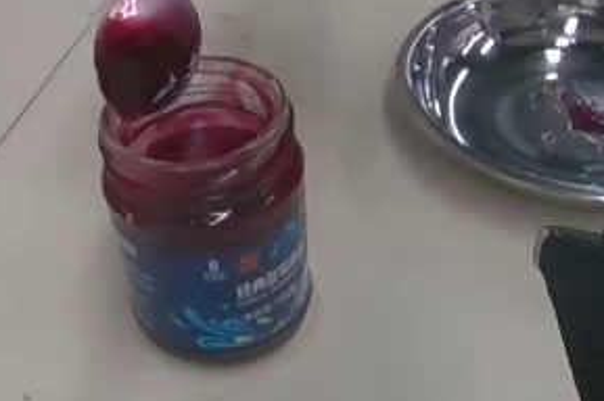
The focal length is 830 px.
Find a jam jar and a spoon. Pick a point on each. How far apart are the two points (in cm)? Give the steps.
Jam jar: at (201, 174), depth ≈ 20.2 cm
Spoon: at (145, 49), depth ≈ 20.7 cm
Offset across the image ≈ 3.4 cm
Depth offset = 20.7 − 20.2 = 0.5 cm
Total distance = √(offset across the image² + depth offset²) = √(3.4² + 0.5²) = 3.4 cm
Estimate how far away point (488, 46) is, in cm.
33.5
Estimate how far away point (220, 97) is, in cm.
23.5
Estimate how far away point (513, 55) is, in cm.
33.5
